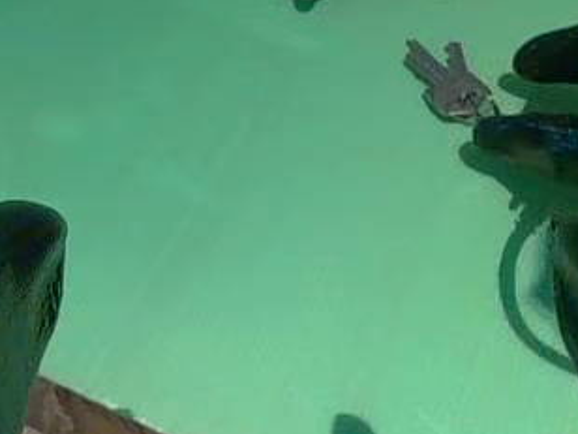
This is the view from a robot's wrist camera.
> Camera distance of point (501, 230), in cm?
29 cm
> Need to know how much deeper point (40, 68) is than point (182, 376). Use cm.
8 cm
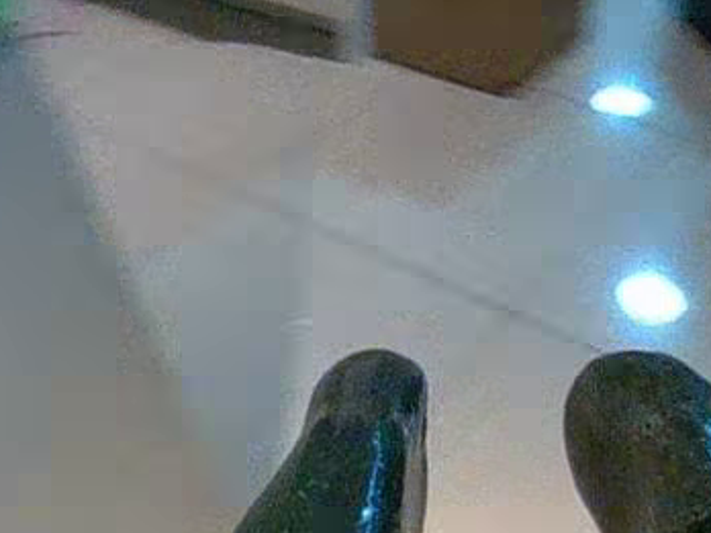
> Camera distance of point (654, 389), in cm?
8 cm
> Need to know how much deeper point (45, 219) is than point (626, 399). Use cm.
40 cm
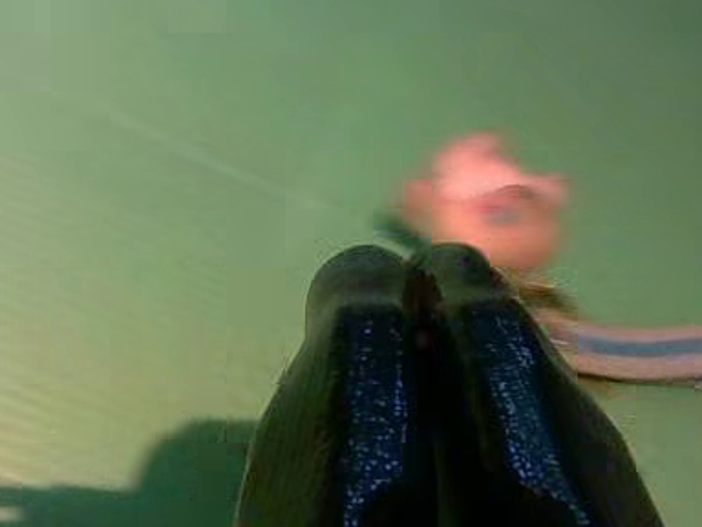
> Camera distance of point (664, 189), in cm?
22 cm
> Need to know how much deeper point (163, 35) is than point (362, 299). Use cm.
10 cm
